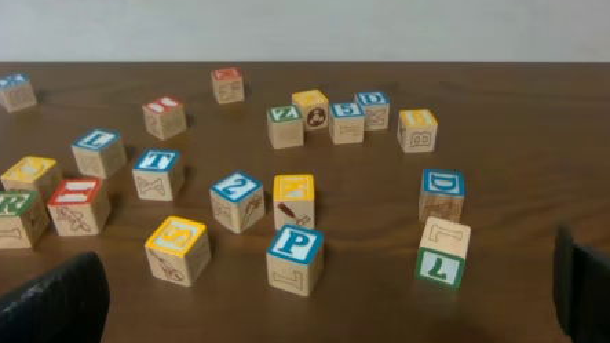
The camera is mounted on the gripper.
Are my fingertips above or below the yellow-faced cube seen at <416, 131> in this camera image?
below
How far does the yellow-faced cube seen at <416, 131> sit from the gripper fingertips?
0.345 m
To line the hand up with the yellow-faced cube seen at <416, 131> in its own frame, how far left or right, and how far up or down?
right: 0.085 m, down: 0.108 m
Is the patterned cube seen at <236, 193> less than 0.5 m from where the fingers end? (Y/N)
Y
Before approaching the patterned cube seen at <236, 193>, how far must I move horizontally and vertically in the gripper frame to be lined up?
left: 0.067 m, down: 0.111 m
